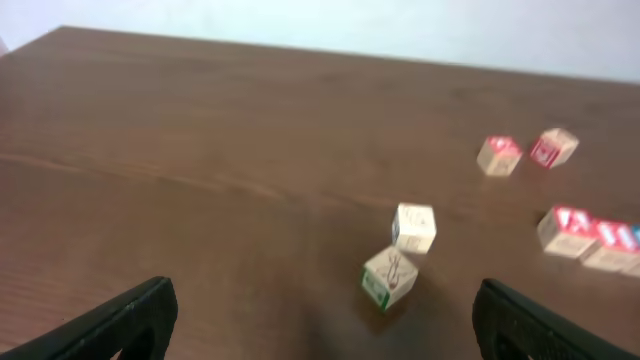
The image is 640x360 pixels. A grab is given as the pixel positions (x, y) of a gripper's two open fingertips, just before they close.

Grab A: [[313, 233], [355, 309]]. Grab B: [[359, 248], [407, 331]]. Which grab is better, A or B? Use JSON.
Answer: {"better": "B", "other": "misses"}

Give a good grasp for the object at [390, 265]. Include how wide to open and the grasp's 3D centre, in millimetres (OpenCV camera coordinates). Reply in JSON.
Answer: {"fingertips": [[354, 257], [420, 312]], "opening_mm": 65, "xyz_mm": [50, 82, 259]}

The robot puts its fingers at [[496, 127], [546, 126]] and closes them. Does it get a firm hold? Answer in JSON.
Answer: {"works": false, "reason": "misses"}

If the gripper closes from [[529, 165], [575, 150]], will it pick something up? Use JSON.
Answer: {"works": true}

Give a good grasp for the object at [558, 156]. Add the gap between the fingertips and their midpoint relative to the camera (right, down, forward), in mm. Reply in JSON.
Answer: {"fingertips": [[529, 141], [571, 167]], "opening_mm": 54, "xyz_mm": [271, -31, 384]}

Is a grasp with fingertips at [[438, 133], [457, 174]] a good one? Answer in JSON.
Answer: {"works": false, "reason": "misses"}

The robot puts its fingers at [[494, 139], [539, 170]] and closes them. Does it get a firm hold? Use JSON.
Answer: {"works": false, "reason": "misses"}

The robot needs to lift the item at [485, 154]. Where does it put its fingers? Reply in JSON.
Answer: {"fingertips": [[460, 156], [529, 169]]}

